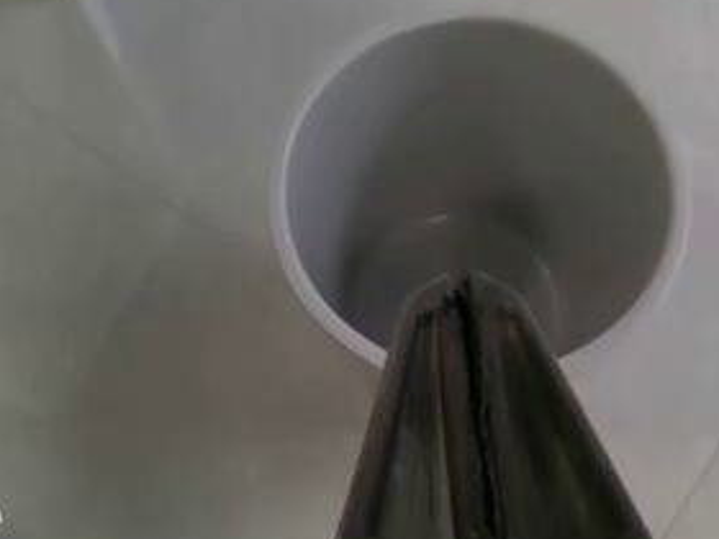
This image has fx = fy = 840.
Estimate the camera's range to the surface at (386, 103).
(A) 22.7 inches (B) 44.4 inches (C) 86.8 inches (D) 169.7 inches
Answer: (A)
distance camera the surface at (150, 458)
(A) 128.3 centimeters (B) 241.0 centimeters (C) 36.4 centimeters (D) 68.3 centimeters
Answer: (D)
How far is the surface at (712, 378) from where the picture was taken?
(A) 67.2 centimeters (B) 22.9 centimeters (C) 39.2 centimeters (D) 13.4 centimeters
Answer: (A)
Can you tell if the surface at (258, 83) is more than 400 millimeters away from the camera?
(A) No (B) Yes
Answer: (B)
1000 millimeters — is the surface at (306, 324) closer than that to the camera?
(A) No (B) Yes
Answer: (B)
